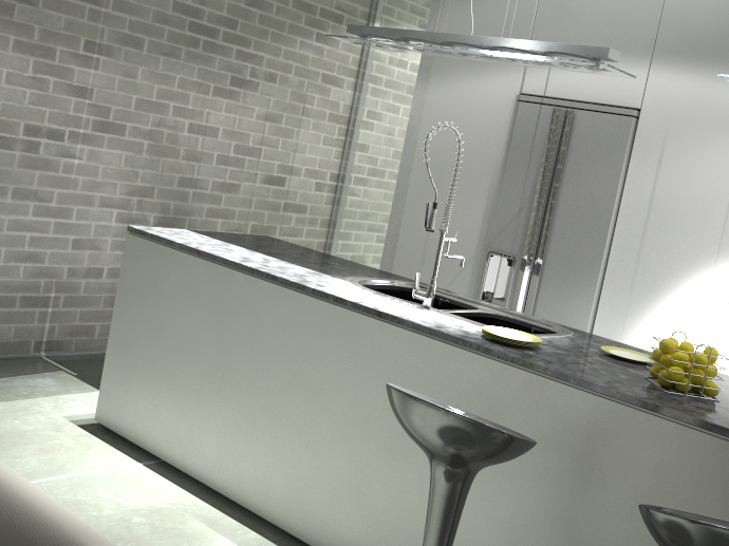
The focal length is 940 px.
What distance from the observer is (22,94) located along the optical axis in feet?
16.8

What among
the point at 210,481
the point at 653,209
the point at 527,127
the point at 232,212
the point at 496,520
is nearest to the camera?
the point at 496,520

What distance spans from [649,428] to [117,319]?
267 cm

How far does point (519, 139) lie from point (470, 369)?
7.79 ft

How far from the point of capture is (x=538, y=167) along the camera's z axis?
515 centimetres

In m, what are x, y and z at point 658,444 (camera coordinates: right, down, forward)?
(0.87, 0.50, 2.74)

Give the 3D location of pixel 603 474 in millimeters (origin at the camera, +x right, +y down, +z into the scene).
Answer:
(732, 617, 2856)

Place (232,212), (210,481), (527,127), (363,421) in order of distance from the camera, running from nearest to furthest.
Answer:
1. (363,421)
2. (210,481)
3. (527,127)
4. (232,212)

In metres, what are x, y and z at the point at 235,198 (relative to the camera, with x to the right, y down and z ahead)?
(-0.87, -0.51, 6.38)

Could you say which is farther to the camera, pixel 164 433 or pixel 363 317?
pixel 164 433

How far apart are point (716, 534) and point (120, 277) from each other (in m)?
3.22

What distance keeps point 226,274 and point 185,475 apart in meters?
0.92

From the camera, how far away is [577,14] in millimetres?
5058

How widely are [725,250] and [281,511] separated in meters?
2.45

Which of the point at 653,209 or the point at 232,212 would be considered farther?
the point at 232,212

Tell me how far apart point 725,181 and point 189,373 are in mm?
2706

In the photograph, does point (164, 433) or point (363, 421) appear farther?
point (164, 433)

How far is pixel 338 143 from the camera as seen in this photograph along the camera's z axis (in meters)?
6.99

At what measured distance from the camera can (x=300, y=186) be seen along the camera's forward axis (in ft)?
22.3

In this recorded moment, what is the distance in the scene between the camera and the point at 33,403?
4741mm

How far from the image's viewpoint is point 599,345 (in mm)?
3601

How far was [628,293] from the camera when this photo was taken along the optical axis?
4.83m

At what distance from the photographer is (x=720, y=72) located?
4.53 meters
